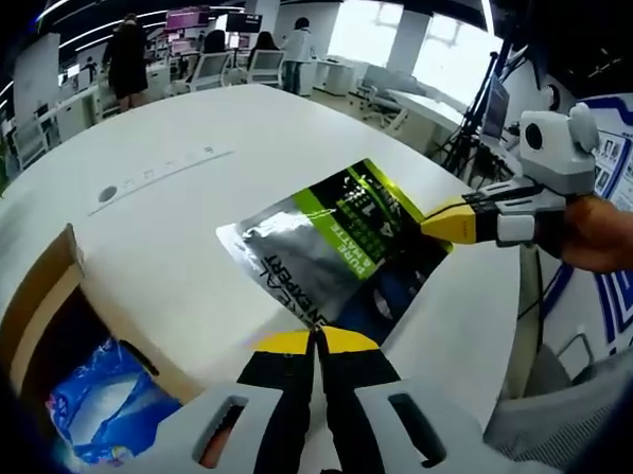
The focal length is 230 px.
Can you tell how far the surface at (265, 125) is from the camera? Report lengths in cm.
48 cm.

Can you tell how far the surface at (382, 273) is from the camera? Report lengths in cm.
15 cm.

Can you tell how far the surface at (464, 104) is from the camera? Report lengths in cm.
309 cm.

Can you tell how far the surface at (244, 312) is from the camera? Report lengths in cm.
19 cm.

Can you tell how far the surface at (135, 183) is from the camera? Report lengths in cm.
27 cm.

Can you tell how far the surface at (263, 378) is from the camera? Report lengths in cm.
6 cm.

